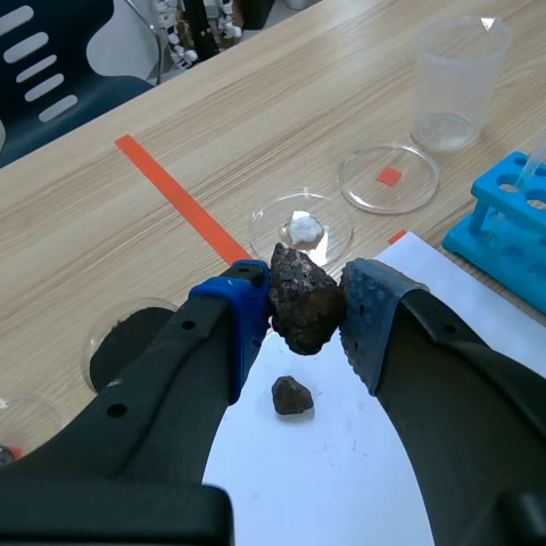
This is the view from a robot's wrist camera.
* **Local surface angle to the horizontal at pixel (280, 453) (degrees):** 1 deg
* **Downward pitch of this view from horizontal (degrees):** 53 deg
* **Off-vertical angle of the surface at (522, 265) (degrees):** 89 deg
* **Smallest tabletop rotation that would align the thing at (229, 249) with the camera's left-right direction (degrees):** 53 deg
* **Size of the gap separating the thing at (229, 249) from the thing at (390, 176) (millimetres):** 145mm
